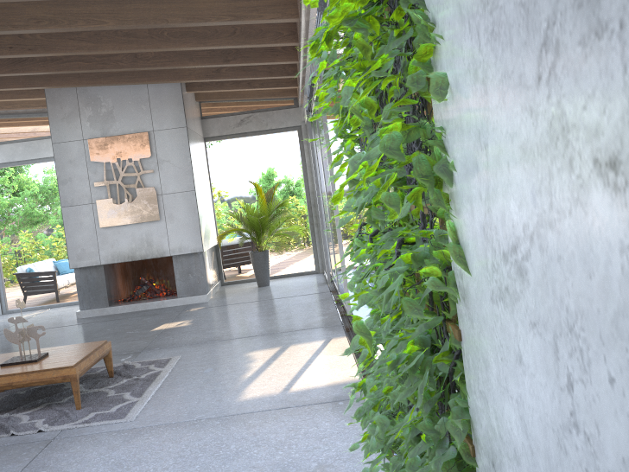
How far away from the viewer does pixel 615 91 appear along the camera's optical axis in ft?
1.93

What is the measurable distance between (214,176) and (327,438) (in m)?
9.77

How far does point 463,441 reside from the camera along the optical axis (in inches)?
51.7

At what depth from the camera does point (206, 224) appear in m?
12.4

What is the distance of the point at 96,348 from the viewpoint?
258 inches

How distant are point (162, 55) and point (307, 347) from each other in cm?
462

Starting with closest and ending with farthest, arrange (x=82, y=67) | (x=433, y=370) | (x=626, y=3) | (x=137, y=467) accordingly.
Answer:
(x=626, y=3), (x=433, y=370), (x=137, y=467), (x=82, y=67)

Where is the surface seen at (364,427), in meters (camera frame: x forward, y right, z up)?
(2.55, 0.17, -0.64)

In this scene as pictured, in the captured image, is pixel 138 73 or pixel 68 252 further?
pixel 68 252

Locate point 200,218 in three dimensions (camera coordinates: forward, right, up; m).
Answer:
(11.74, -1.75, 0.27)

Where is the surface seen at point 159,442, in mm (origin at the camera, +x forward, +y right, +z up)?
(4807, -970, -1288)

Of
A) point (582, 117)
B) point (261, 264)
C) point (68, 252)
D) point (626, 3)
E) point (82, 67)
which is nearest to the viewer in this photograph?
point (626, 3)

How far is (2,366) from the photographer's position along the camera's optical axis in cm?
622

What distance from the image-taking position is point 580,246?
2.32 feet

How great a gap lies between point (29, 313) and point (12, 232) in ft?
4.99

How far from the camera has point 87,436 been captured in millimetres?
5132

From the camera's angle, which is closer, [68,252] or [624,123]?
[624,123]

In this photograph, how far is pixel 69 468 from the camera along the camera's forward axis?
14.8ft

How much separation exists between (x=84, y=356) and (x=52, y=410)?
0.48 m

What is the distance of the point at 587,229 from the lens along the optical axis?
0.68 metres

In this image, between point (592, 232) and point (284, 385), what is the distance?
534 centimetres

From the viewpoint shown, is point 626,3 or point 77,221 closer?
point 626,3

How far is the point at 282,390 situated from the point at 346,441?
1.41 metres
